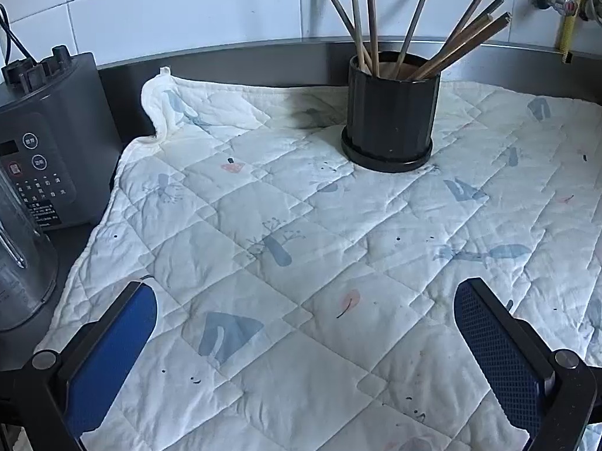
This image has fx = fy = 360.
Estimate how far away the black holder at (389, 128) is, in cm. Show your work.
True size ≈ 9.8 cm
Edges: (348, 112), (433, 121)
Apparent size = sqrt((433 - 348)^2 + (121 - 112)^2) = 85 px
Distance = focal length * true size / apparent size = 360 * 9.8 / 85 = 41.5 cm
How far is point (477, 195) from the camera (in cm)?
36.6
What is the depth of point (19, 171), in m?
0.287
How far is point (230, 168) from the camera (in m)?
0.416
